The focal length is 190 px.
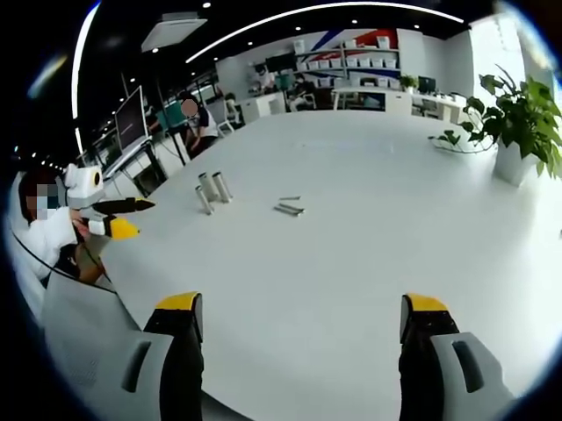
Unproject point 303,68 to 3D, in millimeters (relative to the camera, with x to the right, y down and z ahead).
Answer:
(315, -4164, 4122)

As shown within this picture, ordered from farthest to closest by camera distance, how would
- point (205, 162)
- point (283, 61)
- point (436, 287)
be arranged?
point (283, 61) > point (205, 162) > point (436, 287)

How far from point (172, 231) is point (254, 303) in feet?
0.851

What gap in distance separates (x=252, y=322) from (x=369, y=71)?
218.05 inches

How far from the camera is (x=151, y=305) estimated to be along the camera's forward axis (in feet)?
0.664

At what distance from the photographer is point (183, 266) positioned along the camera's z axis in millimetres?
258

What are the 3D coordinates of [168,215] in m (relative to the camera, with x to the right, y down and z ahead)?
(-0.308, 0.002, 0.388)

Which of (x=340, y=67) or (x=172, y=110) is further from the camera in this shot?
(x=340, y=67)

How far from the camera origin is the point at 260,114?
308.9 cm

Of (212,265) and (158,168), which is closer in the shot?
(212,265)

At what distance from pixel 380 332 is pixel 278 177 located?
1.174 ft

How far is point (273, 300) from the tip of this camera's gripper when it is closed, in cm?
8.7

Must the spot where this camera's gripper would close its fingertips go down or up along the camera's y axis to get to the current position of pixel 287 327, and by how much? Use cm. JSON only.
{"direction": "down", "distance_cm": 5.9}

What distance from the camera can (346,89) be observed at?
98.17 inches

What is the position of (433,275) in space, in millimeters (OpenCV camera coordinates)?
(176, 77, 174)

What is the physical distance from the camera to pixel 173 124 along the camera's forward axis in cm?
144.8

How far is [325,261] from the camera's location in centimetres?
22.9

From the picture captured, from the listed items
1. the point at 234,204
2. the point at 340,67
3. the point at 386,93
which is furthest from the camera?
the point at 340,67

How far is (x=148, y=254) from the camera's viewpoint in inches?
11.49

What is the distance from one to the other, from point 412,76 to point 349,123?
2.822 m

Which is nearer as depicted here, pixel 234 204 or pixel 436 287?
pixel 436 287

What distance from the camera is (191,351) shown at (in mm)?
42

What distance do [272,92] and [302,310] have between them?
4577 millimetres

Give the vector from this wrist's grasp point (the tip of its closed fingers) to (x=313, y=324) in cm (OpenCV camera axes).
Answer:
(1.8, 5.4, 4.4)

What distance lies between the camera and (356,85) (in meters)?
3.907

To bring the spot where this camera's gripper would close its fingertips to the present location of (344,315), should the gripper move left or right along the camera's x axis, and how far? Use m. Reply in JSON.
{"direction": "right", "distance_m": 0.051}

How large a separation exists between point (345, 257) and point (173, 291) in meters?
0.256
